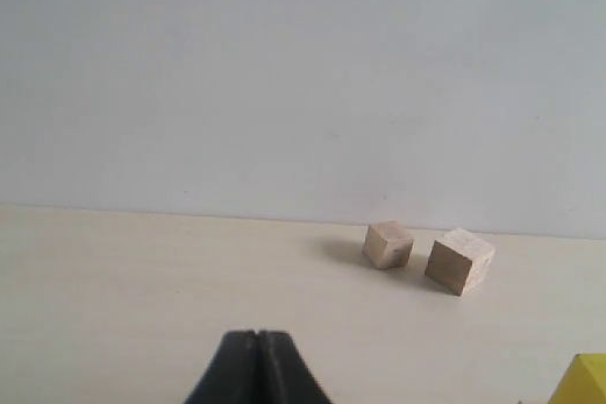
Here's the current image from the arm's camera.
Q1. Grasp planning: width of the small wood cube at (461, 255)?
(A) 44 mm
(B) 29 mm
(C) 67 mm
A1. C

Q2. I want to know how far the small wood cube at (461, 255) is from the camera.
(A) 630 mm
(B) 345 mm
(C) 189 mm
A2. A

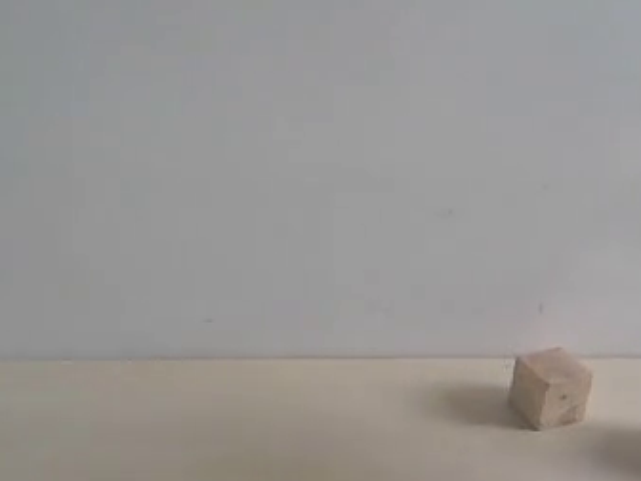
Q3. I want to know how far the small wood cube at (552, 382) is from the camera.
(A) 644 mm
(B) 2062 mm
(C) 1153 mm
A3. A

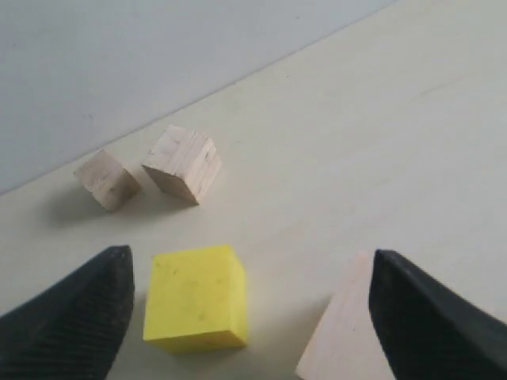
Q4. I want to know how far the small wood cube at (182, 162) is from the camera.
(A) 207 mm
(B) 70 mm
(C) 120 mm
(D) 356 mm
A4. D

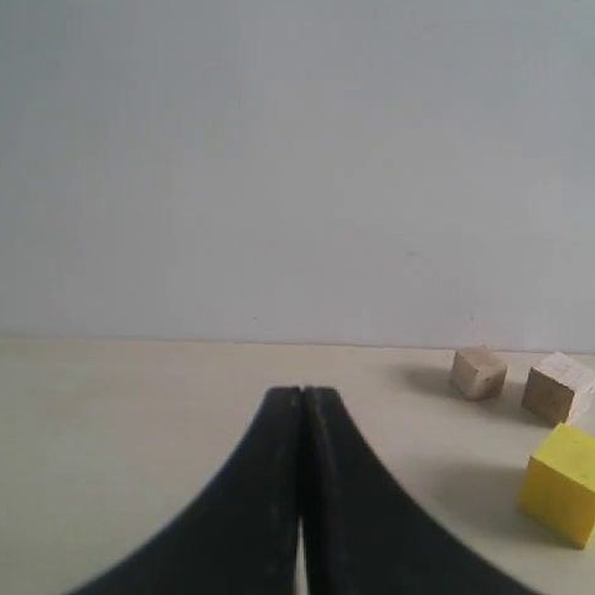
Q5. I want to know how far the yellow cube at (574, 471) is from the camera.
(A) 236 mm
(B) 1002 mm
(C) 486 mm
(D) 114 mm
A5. C

